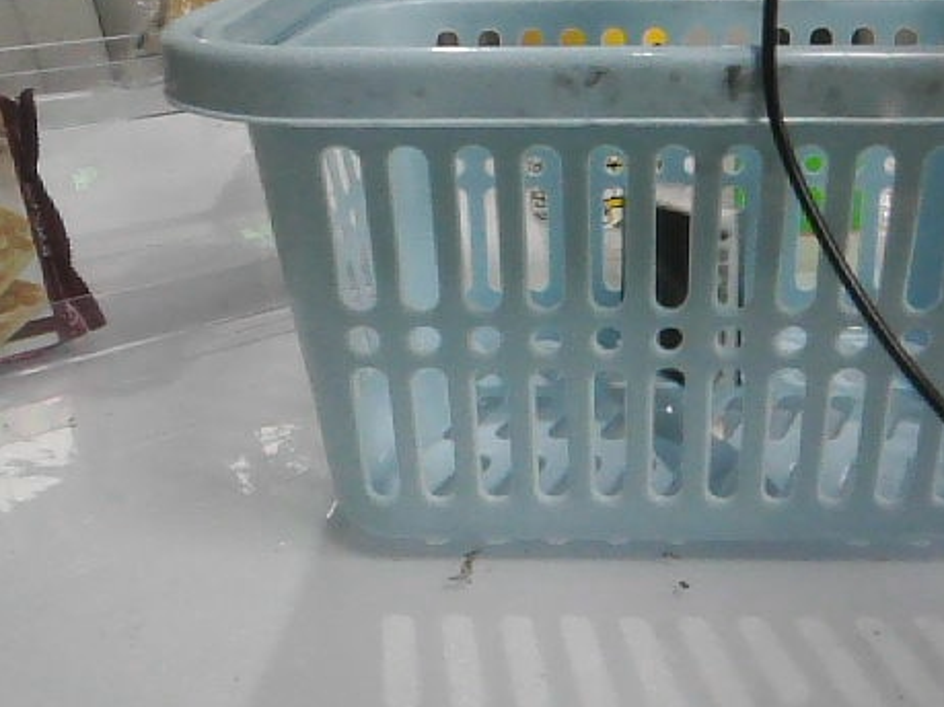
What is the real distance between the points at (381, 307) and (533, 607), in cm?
11.3
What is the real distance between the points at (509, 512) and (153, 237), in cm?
41.4
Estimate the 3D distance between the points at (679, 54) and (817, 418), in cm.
13.1
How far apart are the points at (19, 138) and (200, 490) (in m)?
0.206
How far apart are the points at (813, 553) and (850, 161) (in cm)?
15.1
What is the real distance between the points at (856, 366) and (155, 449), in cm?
29.3
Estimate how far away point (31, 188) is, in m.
0.476
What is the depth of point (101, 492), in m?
0.394
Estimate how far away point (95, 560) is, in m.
0.359
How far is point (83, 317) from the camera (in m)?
0.496
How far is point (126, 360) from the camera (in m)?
0.494
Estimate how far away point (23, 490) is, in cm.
39.6
